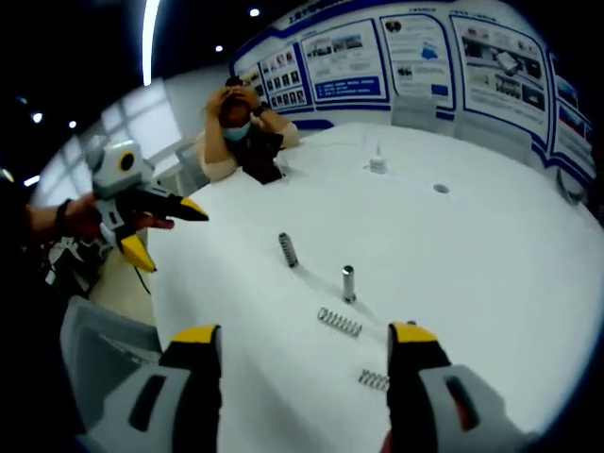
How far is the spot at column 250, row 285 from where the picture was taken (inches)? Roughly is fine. ~11 inches
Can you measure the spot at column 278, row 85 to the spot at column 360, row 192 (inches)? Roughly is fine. ~130 inches
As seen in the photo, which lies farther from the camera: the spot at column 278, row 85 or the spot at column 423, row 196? The spot at column 278, row 85
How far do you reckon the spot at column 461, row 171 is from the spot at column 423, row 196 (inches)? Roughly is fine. ~9 inches
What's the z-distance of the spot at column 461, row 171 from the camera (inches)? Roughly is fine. ~16 inches
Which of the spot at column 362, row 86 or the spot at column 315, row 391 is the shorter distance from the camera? The spot at column 315, row 391
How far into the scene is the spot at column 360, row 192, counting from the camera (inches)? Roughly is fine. ~16 inches
